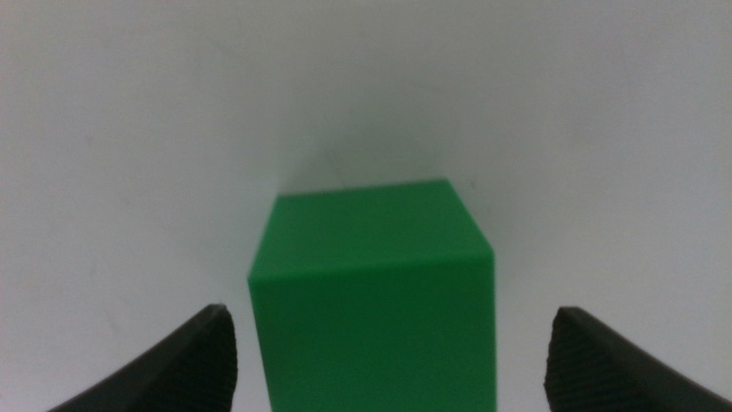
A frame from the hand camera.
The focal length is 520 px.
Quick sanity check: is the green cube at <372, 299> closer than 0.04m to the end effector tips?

yep

